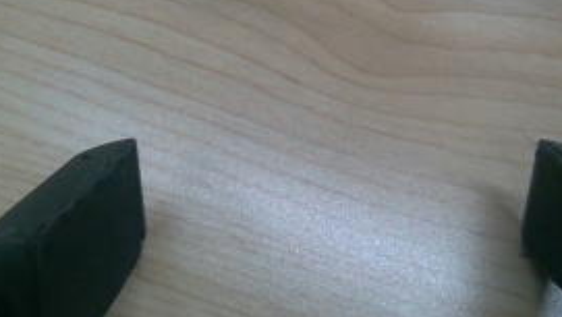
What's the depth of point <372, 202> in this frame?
10.5 centimeters
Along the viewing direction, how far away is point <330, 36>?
12.6 centimeters
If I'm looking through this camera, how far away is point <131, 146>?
8.4 centimeters
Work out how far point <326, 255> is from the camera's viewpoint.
10.0 centimeters
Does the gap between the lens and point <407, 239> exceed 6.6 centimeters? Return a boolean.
true
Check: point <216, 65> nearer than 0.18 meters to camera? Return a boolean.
true
